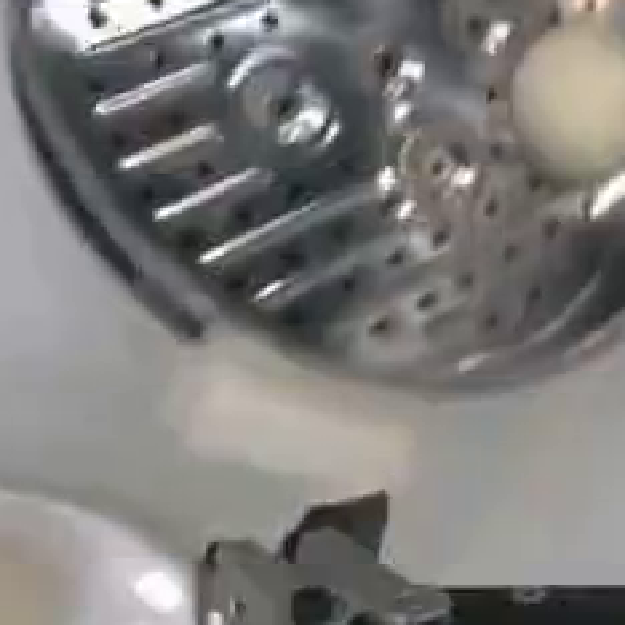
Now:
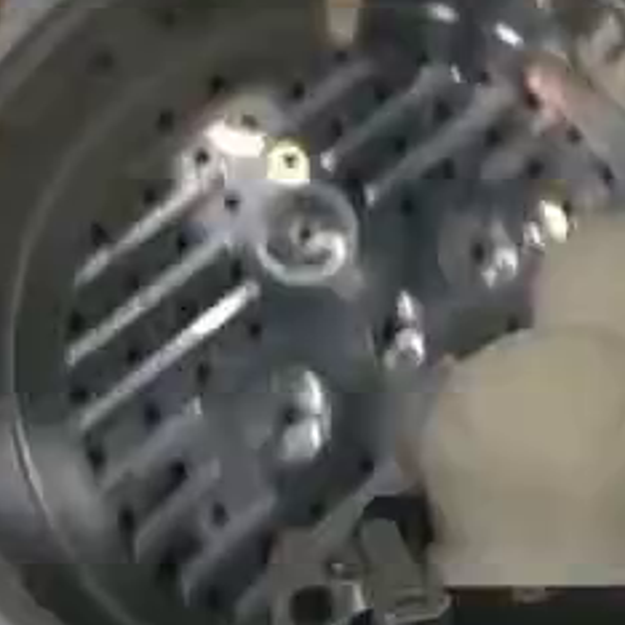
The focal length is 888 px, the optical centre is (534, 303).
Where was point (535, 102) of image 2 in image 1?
out of view
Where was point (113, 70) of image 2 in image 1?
out of view
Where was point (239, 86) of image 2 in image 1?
out of view
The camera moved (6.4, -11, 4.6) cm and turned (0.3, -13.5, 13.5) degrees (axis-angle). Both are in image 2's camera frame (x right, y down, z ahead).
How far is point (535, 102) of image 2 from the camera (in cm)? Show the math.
In image 1: out of view, so can't triangulate
Depth by eye ~ 39.2 cm
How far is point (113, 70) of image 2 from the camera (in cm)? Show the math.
In image 1: out of view, so can't triangulate
Depth by eye ~ 34.3 cm
